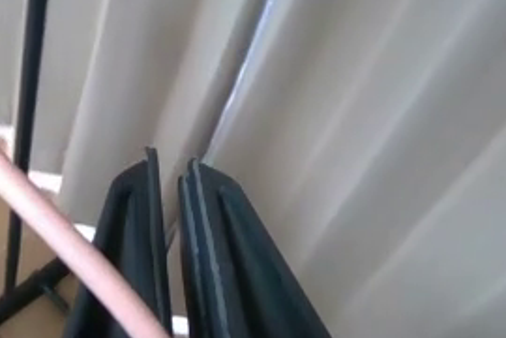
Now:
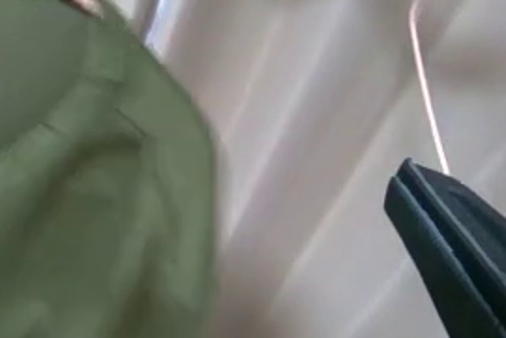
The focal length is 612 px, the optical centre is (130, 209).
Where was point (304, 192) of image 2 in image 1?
[442, 155]
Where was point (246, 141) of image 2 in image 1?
[381, 98]
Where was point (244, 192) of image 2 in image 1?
[375, 150]
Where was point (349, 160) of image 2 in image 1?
[498, 125]
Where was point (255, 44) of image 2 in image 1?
out of view
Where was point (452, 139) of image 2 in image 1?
out of view
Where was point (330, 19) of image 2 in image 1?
out of view
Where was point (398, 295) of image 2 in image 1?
out of view
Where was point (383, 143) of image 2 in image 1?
out of view
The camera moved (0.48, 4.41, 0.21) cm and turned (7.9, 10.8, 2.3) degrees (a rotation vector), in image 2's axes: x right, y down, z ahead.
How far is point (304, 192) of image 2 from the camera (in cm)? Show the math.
Same point in image 1: (442, 155)
Lens distortion: small
With the camera's turn undone = (442, 155) rotated by (-7.9, -10.8, -2.3) degrees = (306, 231)
Parallax in y = 231 - 192 = 39 px
Pixels from centre = 231 - 209 = 22 px
Depth = (focal length × move down - pixels from centre × move ahead) / parallax = (612 × 4.41 - 22 × 0.21) / 39 = (2698.92 - 4.62) / 39 = 2694.3 / 39 = 69.1 cm
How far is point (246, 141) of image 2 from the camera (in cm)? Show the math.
Same point in image 1: (381, 98)
Lens distortion: small
With the camera's turn undone = (381, 98) rotated by (-7.9, -10.8, -2.3) degrees = (249, 180)
Parallax in y = 180 - 141 = 39 px
Pixels from centre = 180 - 209 = -29 px
Depth = (focal length × move down - pixels from centre × move ahead) / parallax = (612 × 4.41 - (-29) × 0.21) / 39 = (2698.92 - (-6.09)) / 39 = 2705.01 / 39 = 69.4 cm
